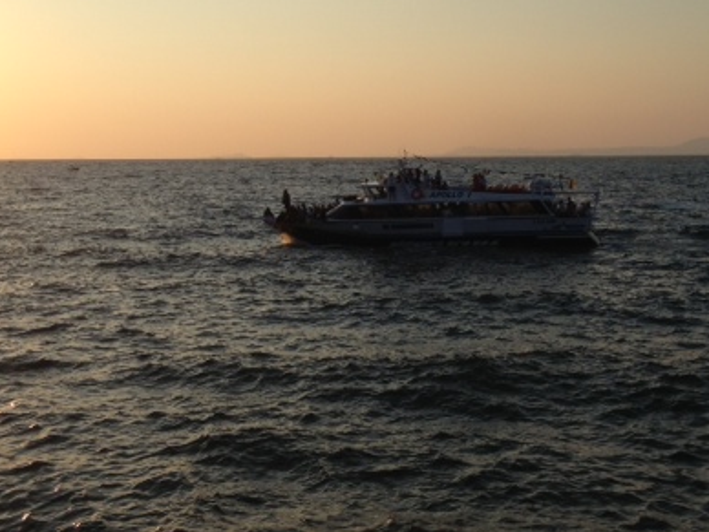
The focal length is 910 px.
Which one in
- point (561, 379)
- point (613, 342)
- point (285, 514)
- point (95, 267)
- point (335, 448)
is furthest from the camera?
point (95, 267)

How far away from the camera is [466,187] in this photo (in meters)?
55.3

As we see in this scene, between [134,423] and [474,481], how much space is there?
8254 mm

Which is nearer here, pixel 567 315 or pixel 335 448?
pixel 335 448

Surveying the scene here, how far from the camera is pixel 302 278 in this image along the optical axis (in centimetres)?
4439

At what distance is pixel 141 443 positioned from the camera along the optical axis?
64.3 ft

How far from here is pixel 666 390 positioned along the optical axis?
22.8 meters

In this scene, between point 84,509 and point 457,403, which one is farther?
point 457,403

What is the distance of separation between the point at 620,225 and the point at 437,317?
4133 cm

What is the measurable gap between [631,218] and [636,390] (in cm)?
5873

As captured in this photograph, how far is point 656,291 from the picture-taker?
129ft

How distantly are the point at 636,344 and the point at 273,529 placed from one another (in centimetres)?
1701

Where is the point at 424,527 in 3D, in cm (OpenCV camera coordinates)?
(114, 417, 1487)

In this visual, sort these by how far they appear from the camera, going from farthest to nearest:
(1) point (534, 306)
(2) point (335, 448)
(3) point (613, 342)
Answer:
1. (1) point (534, 306)
2. (3) point (613, 342)
3. (2) point (335, 448)

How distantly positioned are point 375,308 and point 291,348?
8.17m

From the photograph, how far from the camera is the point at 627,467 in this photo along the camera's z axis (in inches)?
685

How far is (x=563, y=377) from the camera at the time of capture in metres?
24.4

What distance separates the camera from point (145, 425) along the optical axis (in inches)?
823

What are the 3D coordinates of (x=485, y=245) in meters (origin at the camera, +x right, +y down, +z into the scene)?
(7.69, -1.18, 53.40)

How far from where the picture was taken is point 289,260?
51.3m

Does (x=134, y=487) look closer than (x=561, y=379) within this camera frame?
Yes

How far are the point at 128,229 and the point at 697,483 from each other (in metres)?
63.3

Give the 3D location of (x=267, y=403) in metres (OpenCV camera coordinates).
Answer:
(-2.08, 3.29, 22.44)
